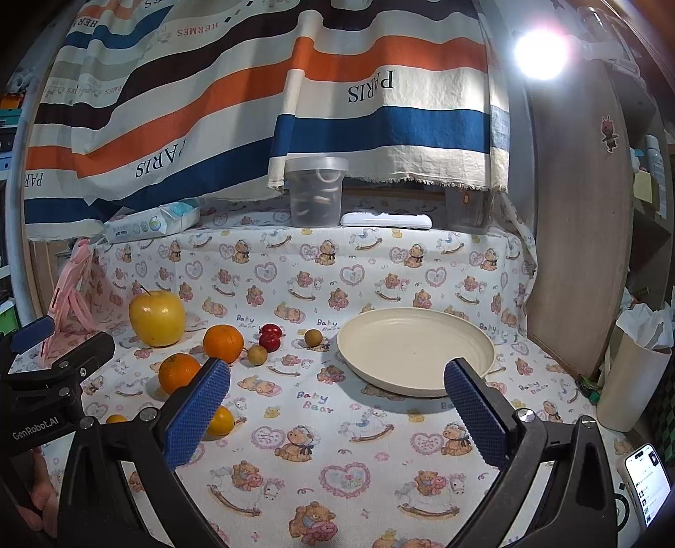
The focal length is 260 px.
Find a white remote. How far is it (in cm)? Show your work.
Position in the image: (357, 217)
Endpoints: (341, 218), (431, 221)
Apparent size = √((431 - 341)² + (221 - 218)²) = 90 px
True size ≈ 13.9 cm
Depth = focal length × true size / apparent size = 260 × 13.9 / 90 = 40.2 cm
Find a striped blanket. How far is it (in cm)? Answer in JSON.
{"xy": [165, 101], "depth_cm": 31.2}
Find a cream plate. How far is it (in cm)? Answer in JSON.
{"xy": [399, 350], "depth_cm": 30.9}
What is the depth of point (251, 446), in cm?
17.2
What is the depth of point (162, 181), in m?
0.371
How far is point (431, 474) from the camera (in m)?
0.145
